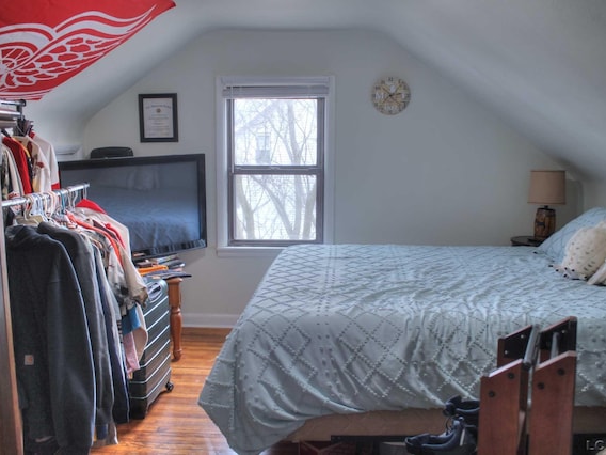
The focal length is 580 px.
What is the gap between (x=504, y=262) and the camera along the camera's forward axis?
332cm

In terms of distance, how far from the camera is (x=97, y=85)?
3.64m

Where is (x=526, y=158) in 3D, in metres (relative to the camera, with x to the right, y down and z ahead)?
(1.57, -0.48, 4.15)

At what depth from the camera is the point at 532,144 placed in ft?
13.5

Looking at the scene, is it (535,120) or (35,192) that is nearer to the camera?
(35,192)

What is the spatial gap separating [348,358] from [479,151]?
248 centimetres

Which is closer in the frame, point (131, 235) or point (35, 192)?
point (35, 192)

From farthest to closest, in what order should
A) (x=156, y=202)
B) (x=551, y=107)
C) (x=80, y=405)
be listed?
(x=156, y=202), (x=551, y=107), (x=80, y=405)

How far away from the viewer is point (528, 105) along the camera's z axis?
3321 millimetres

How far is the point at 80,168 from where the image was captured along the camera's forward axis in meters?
3.18

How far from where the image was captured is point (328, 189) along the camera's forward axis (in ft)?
14.0

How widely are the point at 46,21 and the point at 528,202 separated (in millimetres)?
3092

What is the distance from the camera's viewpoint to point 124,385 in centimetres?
219

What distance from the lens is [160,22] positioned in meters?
3.25

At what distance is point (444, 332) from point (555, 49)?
118 centimetres

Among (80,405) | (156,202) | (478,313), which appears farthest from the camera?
(156,202)

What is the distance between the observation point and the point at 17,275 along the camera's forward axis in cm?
191

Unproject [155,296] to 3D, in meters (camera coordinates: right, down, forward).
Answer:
(-0.78, 0.37, 3.08)

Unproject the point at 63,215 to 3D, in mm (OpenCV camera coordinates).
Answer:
(-1049, -54, 2530)

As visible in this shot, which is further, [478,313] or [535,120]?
[535,120]

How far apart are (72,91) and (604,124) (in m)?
2.84

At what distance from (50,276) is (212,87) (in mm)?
2569

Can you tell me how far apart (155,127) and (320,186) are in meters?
1.29
